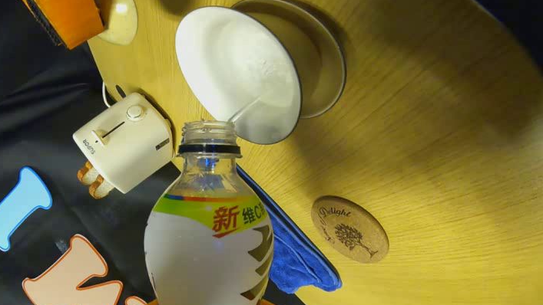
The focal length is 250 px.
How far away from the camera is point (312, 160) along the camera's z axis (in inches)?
9.18

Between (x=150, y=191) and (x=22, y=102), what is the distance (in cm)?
58.5

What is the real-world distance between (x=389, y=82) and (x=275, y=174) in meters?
0.193

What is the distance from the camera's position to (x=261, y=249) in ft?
0.295

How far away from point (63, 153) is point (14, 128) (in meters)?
0.231

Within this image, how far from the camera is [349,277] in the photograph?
1.074ft

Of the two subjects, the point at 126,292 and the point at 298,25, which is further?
the point at 126,292

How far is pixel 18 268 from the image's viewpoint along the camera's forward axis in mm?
351

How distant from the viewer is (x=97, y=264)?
0.476 m

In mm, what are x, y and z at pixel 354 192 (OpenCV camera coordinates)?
(79, 39, 220)

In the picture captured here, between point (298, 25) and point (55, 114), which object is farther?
point (55, 114)

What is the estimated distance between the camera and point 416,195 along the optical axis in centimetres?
17.2

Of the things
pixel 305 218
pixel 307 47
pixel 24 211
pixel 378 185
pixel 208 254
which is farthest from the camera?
pixel 24 211

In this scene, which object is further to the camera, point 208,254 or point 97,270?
point 97,270

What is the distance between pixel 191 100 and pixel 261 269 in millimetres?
288

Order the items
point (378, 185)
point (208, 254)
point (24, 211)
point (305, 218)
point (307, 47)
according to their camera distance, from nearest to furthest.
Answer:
point (208, 254) → point (307, 47) → point (378, 185) → point (305, 218) → point (24, 211)

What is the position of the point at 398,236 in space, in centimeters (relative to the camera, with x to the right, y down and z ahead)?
(13.3, 8.3, 21.0)

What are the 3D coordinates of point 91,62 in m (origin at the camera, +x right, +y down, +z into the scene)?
(-0.574, -0.402, 0.635)

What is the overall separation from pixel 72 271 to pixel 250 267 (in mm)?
693

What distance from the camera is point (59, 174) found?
52.2 centimetres

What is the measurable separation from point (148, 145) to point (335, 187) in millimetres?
313

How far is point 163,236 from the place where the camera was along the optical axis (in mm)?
81

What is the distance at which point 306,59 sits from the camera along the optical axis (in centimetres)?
12.1
